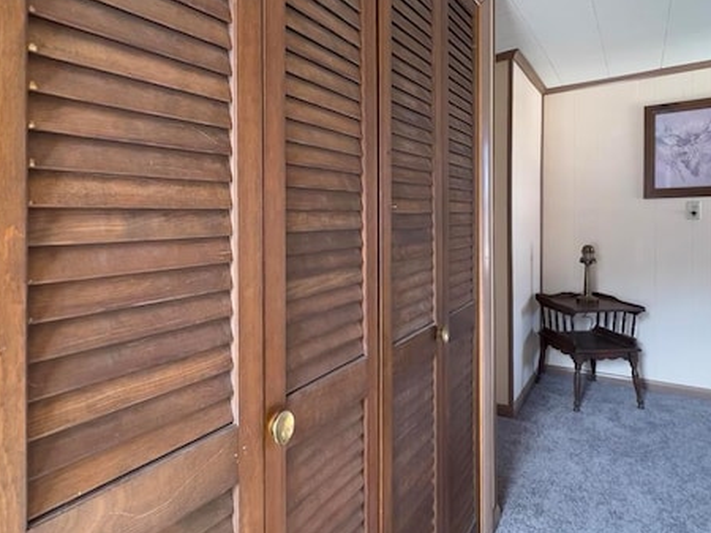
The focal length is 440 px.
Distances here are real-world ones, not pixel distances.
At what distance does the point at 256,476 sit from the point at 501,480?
71.7 inches

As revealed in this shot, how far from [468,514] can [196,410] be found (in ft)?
4.53

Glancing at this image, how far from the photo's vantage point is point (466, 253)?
1.55 metres

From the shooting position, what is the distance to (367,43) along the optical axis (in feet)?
3.01

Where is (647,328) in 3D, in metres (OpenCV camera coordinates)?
(2.08, 0.43, 3.16)

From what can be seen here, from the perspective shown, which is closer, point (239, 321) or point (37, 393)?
point (37, 393)

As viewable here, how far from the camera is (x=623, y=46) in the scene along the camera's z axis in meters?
2.48

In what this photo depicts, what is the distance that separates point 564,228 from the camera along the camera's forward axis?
3.37m

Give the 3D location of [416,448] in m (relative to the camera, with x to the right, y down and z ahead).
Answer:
(0.17, 0.48, 1.24)

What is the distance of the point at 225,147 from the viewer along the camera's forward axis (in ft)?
2.01

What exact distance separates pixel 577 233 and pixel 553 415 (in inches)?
53.8

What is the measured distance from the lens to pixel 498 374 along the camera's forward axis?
2764mm

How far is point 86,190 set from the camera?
48cm

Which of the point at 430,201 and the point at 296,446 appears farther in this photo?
the point at 430,201

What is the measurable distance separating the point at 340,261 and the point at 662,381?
3.24 meters

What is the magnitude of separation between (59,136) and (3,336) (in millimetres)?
204

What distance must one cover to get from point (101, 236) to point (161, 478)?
31cm

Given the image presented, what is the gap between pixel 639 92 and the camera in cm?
302

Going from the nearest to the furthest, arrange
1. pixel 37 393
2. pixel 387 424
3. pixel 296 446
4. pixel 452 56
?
pixel 37 393
pixel 296 446
pixel 387 424
pixel 452 56

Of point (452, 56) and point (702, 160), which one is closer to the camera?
point (452, 56)

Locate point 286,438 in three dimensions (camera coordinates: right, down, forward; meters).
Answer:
(-0.11, 0.27, 0.74)

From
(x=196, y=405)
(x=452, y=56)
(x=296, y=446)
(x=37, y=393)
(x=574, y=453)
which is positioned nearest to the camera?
(x=37, y=393)

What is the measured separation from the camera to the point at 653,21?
7.01ft
